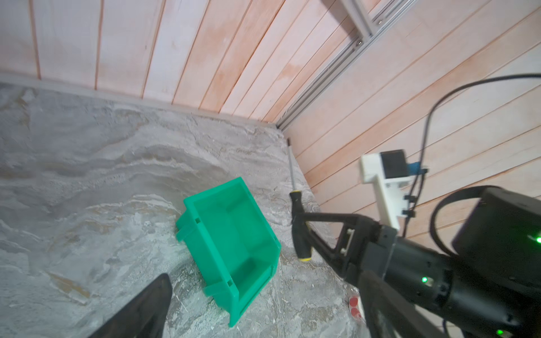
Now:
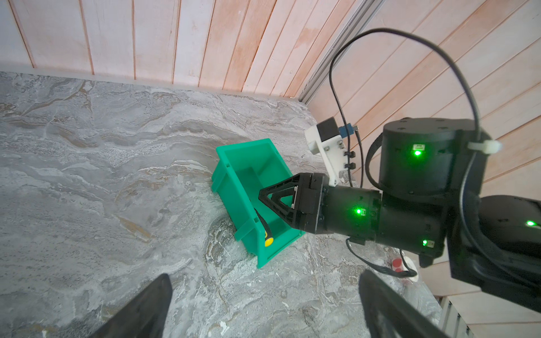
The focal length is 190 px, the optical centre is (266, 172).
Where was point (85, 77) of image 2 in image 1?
[27, 82]
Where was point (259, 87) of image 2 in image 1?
[238, 110]
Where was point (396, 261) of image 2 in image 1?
[353, 299]
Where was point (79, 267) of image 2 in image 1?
out of view
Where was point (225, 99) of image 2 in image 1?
[201, 121]
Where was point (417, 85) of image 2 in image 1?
[382, 135]
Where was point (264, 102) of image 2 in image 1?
[241, 127]
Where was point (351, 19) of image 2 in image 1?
[332, 63]
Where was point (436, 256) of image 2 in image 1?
moved
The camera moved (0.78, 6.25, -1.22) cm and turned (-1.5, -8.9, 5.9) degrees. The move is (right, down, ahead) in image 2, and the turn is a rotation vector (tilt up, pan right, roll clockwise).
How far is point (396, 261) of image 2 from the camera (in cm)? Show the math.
Same point in image 1: (353, 299)
Lens distortion: small, but non-square pixels can throw off triangulation
Depth ~ 46.6 cm
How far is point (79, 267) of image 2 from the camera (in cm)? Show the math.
Same point in image 1: out of view, so can't triangulate
Depth ~ 21.2 cm
